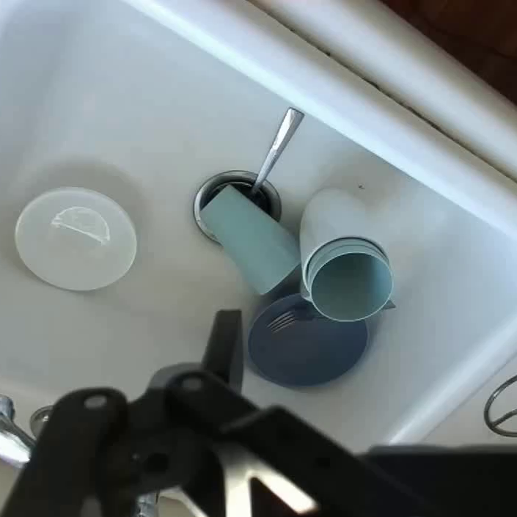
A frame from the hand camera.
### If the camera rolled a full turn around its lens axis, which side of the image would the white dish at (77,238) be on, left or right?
left

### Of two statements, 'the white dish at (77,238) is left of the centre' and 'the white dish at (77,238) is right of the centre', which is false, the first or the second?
the second

